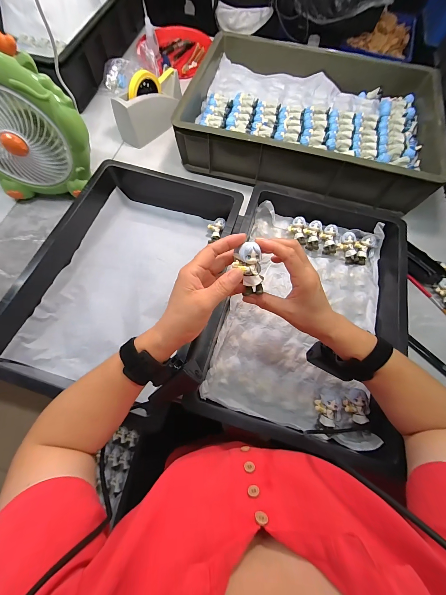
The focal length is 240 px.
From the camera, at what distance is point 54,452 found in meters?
0.259

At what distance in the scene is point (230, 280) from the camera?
25.4 centimetres

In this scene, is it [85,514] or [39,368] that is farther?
[39,368]

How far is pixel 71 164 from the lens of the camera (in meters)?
0.484

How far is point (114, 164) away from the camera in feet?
1.594

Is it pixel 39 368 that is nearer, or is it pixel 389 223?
pixel 39 368

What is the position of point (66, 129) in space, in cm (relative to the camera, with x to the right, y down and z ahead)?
(-28.0, -30.0, 42.6)

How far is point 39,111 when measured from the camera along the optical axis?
39.6 centimetres

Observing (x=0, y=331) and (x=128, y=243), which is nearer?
(x=0, y=331)

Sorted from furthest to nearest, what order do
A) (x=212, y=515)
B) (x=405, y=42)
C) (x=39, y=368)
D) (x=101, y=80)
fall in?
(x=405, y=42) > (x=101, y=80) > (x=39, y=368) > (x=212, y=515)

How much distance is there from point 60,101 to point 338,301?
595 millimetres

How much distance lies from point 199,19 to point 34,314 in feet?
7.040

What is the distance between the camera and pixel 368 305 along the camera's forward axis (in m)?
0.446

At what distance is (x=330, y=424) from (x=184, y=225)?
469mm

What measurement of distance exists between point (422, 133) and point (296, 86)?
1.087 feet

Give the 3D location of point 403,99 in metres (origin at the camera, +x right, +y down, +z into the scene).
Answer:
(0.455, -0.497, 0.599)

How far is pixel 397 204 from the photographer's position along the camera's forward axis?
539 millimetres

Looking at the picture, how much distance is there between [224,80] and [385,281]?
2.170 ft

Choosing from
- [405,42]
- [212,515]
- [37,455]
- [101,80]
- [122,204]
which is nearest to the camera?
[212,515]

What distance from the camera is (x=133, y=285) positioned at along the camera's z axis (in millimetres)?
467

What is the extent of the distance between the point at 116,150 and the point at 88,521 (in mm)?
730

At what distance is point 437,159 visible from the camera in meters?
0.483

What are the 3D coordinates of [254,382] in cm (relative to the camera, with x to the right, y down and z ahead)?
(5.1, 14.1, 39.2)
